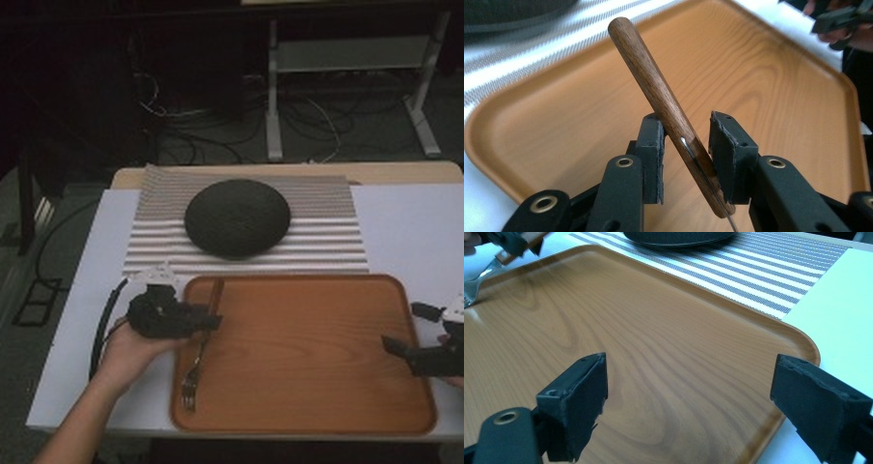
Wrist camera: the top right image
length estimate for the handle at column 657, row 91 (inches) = 3.8
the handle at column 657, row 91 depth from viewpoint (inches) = 3.4
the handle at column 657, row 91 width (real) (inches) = 0.4
